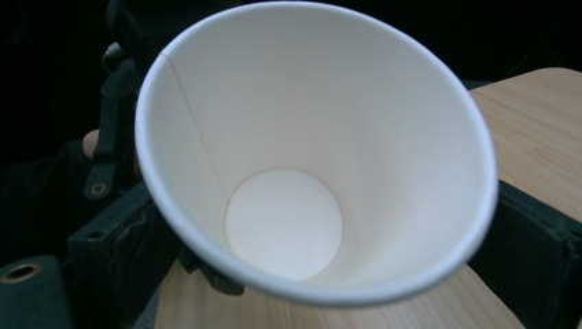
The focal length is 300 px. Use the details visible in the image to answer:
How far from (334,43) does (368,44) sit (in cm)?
1.2

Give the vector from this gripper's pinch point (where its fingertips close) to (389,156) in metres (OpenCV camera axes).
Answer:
(0.029, -0.009, 0.001)

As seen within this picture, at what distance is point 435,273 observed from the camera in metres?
0.060

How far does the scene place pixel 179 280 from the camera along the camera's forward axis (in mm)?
285

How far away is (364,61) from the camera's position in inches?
4.18

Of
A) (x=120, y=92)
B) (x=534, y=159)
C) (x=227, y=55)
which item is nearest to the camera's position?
(x=227, y=55)

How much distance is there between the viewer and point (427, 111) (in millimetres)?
97

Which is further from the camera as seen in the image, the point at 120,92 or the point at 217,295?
the point at 217,295

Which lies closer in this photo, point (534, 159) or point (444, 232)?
point (444, 232)

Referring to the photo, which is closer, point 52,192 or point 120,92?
point 120,92

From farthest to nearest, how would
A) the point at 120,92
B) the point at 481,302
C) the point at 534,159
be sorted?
the point at 534,159, the point at 481,302, the point at 120,92

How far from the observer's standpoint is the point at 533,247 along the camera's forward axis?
2.52 inches

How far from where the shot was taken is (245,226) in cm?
14.2

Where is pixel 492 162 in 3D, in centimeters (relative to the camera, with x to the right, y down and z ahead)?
(5.2, 0.0, 7.7)

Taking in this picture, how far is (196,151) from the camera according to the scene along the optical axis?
0.105m

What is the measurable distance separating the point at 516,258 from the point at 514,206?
1.2cm

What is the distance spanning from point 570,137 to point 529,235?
14.40 inches

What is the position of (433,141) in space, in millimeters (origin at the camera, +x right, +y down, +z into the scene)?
(46, -7, 96)

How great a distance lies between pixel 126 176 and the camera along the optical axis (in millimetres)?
131

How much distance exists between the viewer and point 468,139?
0.277 ft

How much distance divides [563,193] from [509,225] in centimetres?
27.9

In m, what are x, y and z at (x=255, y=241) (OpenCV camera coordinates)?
(-0.016, 0.037, 0.140)

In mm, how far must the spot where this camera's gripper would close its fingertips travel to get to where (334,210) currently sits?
38

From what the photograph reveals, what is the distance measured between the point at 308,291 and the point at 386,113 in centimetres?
7.7

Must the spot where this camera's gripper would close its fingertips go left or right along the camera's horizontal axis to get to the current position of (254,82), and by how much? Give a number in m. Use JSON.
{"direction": "left", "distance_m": 0.022}

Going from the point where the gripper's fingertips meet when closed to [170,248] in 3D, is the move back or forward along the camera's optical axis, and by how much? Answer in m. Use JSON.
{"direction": "back", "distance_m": 0.032}

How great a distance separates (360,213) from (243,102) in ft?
0.222
